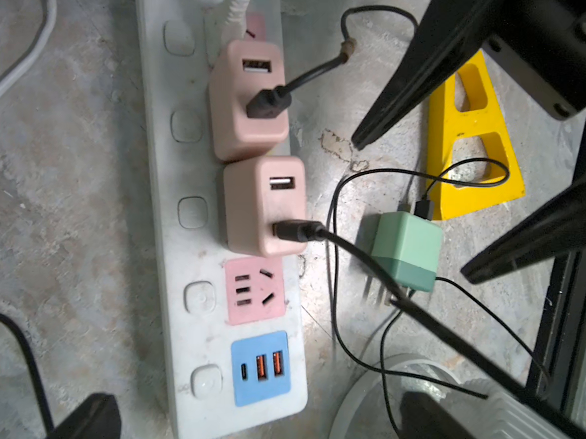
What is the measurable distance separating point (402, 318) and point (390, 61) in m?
0.184

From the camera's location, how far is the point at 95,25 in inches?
6.76

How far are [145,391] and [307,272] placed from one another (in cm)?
12.0

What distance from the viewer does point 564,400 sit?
0.342m

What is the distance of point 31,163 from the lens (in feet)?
0.522

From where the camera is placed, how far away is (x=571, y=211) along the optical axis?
0.431ft

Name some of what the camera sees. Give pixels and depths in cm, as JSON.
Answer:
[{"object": "green adapter", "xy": [404, 247], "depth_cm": 23.8}, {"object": "power strip", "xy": [160, 237], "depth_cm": 16.1}]

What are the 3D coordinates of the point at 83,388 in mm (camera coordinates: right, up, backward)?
(-114, -86, -170)

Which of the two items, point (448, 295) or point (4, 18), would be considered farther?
point (448, 295)

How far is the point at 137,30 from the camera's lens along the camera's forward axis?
0.181 m

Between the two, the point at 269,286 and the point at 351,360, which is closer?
the point at 269,286

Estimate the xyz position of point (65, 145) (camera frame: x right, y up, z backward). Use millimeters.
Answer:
(-121, 37, -166)

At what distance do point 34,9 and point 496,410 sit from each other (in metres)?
0.309

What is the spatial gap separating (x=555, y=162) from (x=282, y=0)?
11.69 inches

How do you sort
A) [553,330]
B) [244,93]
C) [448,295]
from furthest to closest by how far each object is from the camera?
[553,330] > [448,295] > [244,93]

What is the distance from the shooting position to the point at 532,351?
330 millimetres

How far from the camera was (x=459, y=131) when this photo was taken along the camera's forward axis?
27.6cm

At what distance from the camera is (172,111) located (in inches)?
6.41
